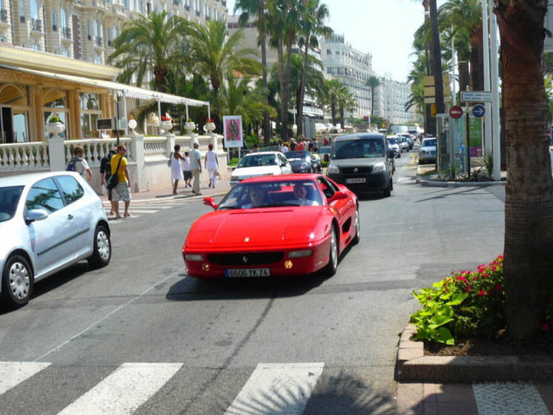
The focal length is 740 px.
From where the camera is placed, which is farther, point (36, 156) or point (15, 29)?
point (15, 29)

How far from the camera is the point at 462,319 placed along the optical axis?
5976mm

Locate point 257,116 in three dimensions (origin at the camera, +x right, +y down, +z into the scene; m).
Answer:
(-1.37, -6.54, 53.62)

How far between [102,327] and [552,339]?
4.46 meters

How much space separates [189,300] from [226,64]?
41.7 metres

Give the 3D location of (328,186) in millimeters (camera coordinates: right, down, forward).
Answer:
(799, -329, 11429)

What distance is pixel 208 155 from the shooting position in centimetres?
2921

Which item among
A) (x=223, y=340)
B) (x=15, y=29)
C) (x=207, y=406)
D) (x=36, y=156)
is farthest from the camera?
(x=15, y=29)

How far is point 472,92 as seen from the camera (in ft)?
85.5

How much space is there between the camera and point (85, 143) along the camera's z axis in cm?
2736

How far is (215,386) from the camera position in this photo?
220 inches

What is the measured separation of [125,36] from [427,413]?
4285 centimetres

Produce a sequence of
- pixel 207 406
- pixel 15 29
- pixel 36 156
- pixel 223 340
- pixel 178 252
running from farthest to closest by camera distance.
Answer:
pixel 15 29 → pixel 36 156 → pixel 178 252 → pixel 223 340 → pixel 207 406

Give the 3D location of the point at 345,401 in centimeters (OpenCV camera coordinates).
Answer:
(48, 134, 514)

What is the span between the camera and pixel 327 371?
584cm

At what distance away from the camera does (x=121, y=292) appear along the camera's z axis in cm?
957

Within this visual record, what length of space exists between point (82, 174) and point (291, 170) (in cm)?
945

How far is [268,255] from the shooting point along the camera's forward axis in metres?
8.74

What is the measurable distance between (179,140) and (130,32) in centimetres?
1329

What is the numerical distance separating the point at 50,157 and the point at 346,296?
20147 millimetres

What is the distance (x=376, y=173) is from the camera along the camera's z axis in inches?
866

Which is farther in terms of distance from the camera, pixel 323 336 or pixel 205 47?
pixel 205 47

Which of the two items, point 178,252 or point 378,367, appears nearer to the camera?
point 378,367
